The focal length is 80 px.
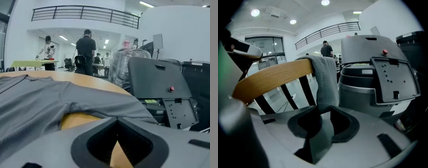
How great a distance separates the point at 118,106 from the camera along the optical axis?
0.234 meters

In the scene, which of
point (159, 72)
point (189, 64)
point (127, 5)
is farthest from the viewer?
point (127, 5)

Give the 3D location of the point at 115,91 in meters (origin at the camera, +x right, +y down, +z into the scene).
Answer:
(0.051, 0.037, 0.388)

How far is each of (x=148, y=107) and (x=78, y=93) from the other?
305mm

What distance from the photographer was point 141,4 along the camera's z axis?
11.329ft

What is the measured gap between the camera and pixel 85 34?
1.591 metres

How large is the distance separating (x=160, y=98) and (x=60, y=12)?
5.334 m

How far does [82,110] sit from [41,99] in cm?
13.7

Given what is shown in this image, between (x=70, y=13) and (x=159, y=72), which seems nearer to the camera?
(x=159, y=72)

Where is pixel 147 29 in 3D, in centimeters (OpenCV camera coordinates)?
(174.0, -233.1, 266.8)

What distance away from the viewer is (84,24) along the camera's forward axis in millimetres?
3273

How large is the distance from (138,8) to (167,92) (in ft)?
21.414

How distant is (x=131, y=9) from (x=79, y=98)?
22.055ft

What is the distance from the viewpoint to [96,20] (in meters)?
3.255

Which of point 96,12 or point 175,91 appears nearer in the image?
point 175,91

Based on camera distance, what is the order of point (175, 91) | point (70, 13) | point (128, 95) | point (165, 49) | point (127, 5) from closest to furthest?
point (128, 95)
point (175, 91)
point (165, 49)
point (70, 13)
point (127, 5)

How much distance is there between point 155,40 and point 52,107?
7.950 feet

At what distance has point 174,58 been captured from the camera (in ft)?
5.071

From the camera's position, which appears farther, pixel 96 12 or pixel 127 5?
pixel 127 5

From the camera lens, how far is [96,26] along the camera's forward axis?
333.0 centimetres

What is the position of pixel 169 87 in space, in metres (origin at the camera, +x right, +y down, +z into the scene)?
(0.414, 0.031, 0.426)

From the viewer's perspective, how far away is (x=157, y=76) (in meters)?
0.468

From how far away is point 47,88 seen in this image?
0.947 feet
